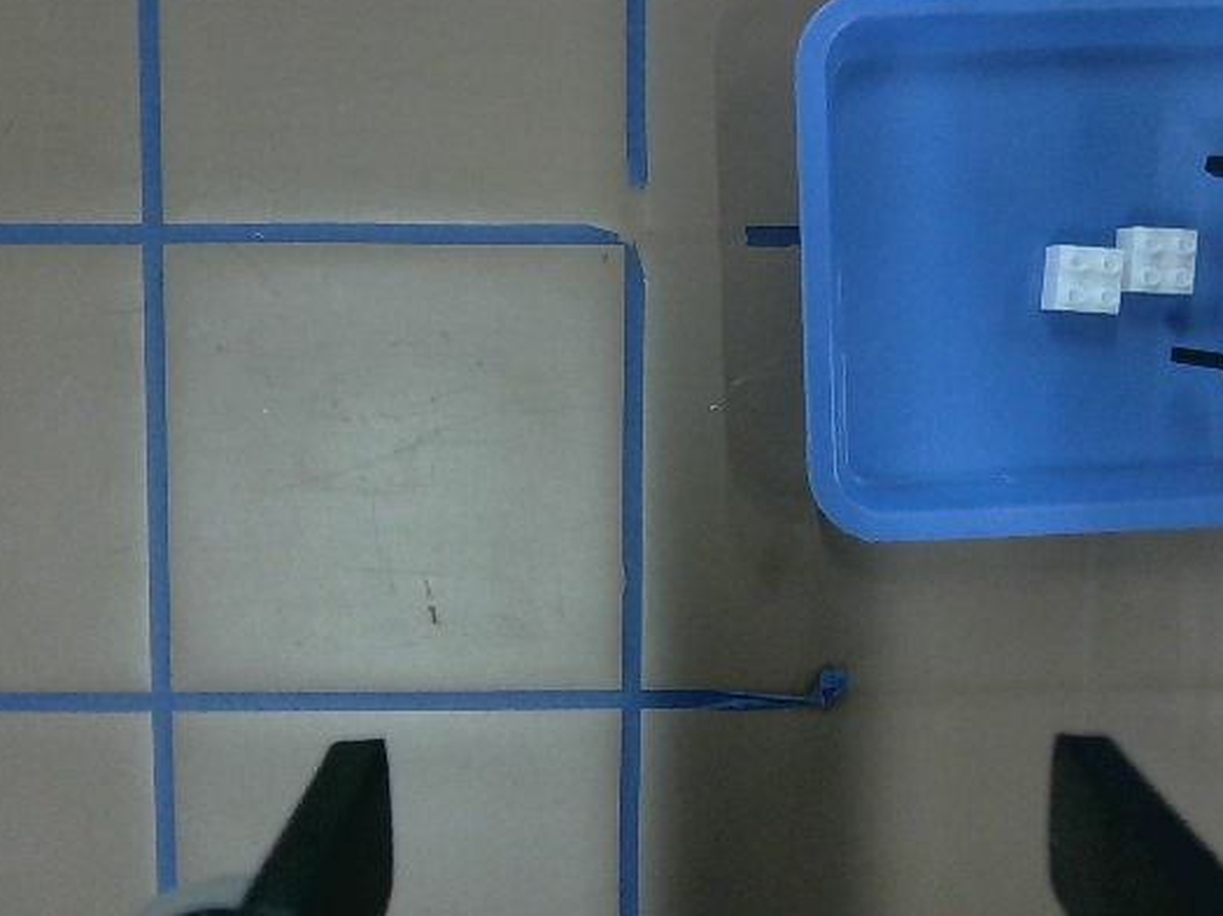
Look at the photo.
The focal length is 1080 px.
If the left half of the photo were blacked out, could you still see the white block located at (1084, 276)?
yes

Turning the photo upside down by flipping it top to bottom, on which side would the white block located at (1084, 276) appear, left or right?
right

To get the tray located at (986, 124) out of the picture by the shortest sideways route, do I slide it right or left?
right

